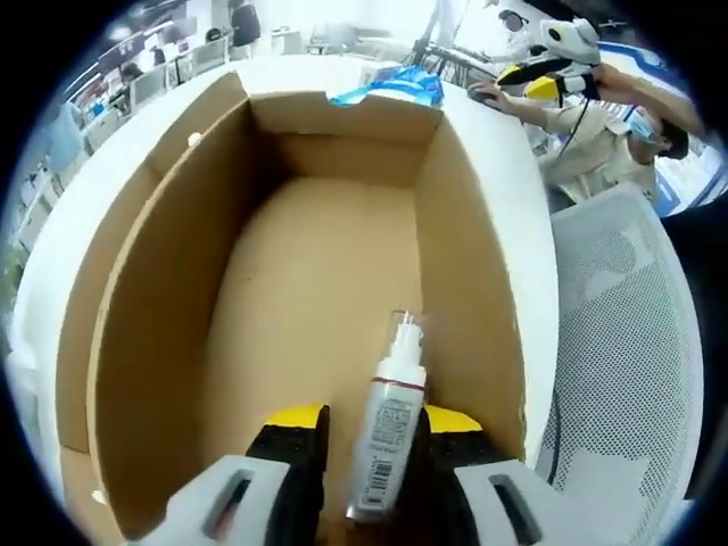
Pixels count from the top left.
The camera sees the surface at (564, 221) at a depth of 24.3 cm.
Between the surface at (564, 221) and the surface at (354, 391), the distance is 33.8 cm.
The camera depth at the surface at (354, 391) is 13.5 cm.
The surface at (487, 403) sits 8.3 cm from the camera.
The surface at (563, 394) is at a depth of 15.8 cm.
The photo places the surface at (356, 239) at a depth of 17.7 cm.
